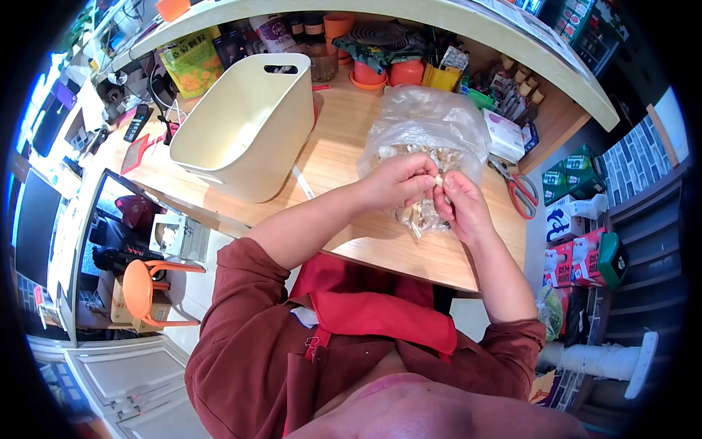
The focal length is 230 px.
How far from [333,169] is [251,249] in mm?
204

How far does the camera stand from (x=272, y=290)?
28.0 cm

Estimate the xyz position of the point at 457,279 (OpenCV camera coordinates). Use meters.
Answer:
(0.183, 0.102, 0.346)

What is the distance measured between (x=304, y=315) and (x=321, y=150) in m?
0.296

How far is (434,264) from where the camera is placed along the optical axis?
0.355 m

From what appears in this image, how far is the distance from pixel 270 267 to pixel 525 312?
0.410 meters

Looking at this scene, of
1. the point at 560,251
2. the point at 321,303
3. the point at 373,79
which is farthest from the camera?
the point at 560,251

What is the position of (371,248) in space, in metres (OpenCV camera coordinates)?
(0.033, 0.047, 0.365)

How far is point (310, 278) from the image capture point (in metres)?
0.582

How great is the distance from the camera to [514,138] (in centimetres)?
36.7

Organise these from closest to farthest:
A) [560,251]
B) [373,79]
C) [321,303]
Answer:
[321,303]
[373,79]
[560,251]

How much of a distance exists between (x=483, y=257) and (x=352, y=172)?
26.6 cm

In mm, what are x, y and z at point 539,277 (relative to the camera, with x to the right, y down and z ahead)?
(1270, 383, 1084)

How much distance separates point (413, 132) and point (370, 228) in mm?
170

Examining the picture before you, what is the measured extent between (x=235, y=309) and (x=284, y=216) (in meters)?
0.148

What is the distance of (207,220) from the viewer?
40.23 inches

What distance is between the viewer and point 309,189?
1.284 ft

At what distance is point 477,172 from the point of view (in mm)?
317

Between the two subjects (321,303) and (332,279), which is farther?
(332,279)

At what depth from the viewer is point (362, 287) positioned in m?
0.678

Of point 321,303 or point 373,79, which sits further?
point 373,79

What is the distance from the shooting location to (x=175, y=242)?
930 mm
